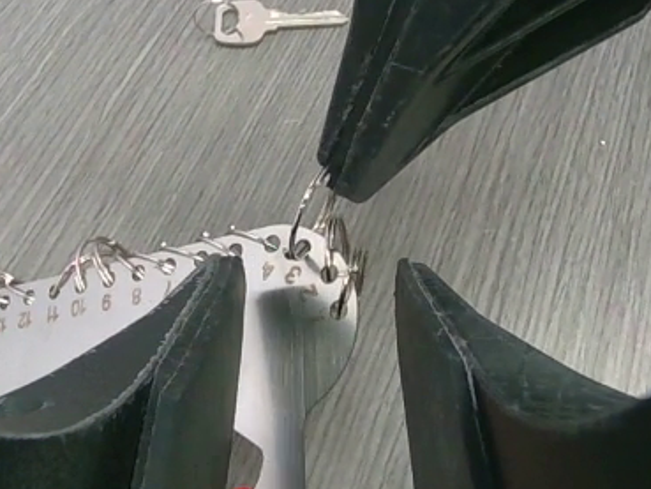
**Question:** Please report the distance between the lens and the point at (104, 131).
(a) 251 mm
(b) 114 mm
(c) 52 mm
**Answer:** a

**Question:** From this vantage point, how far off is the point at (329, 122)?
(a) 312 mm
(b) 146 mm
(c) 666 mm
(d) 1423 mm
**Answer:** b

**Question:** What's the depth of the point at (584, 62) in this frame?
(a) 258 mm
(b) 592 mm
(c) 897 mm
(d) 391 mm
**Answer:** a

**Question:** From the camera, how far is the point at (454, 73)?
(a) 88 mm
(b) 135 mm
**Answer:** b

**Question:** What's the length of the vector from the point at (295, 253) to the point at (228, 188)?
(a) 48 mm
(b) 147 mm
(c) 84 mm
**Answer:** c

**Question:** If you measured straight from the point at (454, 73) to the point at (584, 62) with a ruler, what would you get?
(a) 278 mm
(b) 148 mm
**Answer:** b

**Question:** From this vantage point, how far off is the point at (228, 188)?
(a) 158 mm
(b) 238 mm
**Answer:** b

